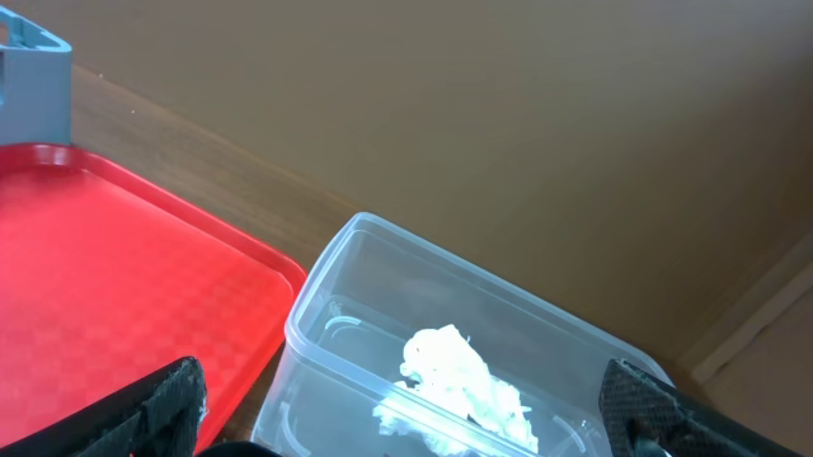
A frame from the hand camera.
Where along the depth axis is the red tray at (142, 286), counting from the camera? I need it in metres. Format: JSON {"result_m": 0.314}
can u tell if the red tray is left or right of gripper
Format: JSON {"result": "left"}
